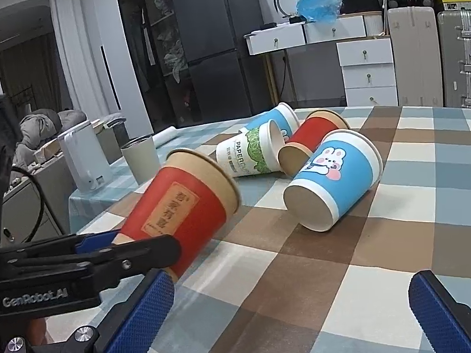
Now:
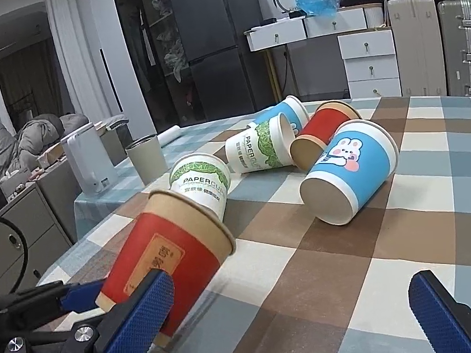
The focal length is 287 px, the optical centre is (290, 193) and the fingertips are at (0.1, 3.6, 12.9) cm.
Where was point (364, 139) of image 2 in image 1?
[348, 149]
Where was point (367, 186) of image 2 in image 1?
[348, 194]
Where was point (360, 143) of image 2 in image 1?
[343, 152]
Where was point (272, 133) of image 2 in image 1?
[261, 140]
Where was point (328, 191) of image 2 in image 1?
[309, 198]
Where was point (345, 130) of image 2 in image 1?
[330, 139]
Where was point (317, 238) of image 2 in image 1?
[299, 244]
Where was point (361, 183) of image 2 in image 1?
[343, 192]
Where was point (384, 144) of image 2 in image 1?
[368, 154]
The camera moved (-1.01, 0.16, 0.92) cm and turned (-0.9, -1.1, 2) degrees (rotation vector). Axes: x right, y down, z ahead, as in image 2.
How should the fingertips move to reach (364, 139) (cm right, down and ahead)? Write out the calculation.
Same point in image 1: (348, 149)
Lens distortion: too large to triangulate
Estimated depth: about 25.7 cm
Right of the camera: about 6.9 cm
Down from the camera: about -5.0 cm
From the fingertips = (right, down, depth) - fingertips = (6.9, -5.0, 25.7) - (0.1, 3.6, 12.9) = (6.8, -8.6, 12.8) cm
Between the fingers? no
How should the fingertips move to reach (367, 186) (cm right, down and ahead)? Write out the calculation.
Same point in image 1: (348, 194)
Lens distortion: too large to triangulate
Estimated depth: about 24.7 cm
Right of the camera: about 6.8 cm
Down from the camera: about -0.7 cm
From the fingertips = (right, down, depth) - fingertips = (6.8, -0.7, 24.7) - (0.1, 3.6, 12.9) = (6.7, -4.3, 11.8) cm
Between the fingers? no
